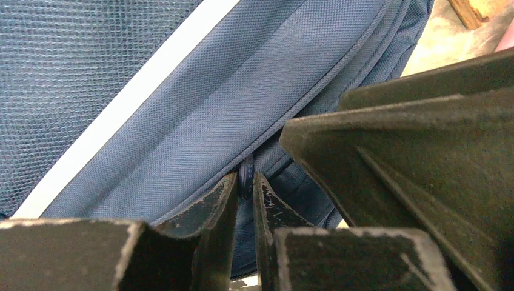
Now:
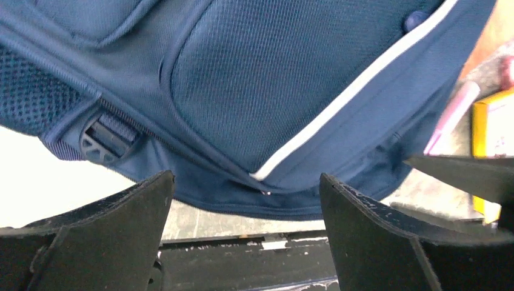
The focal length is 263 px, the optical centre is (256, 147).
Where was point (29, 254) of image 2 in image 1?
on the gripper
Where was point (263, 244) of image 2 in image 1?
[246, 281]
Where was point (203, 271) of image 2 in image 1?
out of view
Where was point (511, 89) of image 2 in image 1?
out of view
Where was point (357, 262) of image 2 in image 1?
on the gripper
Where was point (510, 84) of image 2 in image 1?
out of view
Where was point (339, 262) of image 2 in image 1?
on the gripper
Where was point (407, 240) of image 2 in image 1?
on the gripper
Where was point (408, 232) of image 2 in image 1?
on the gripper
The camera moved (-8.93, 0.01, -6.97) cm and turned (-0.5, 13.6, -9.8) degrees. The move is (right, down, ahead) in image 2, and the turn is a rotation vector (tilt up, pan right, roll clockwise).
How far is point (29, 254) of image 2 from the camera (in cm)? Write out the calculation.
Same point in image 1: it moves with the camera, so can't triangulate
Depth ≈ 5.5 cm
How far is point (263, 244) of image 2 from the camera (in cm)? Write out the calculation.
Same point in image 1: (246, 281)
Lens distortion: small
With the camera's turn undone = (246, 281) rotated by (0.5, -13.6, 9.8) degrees = (158, 275)
Disparity in x = 158 - 263 = -105 px
Pixels from centre = 158 - 256 = -98 px
Depth = (focal length · move right - pixels from centre · move ahead) / disparity = (263 · (-8.93) - (-98) · (-6.97)) / (-105) = (-2348.59 - 683.06) / (-105) = -3031.65 / (-105) = 28.9 cm
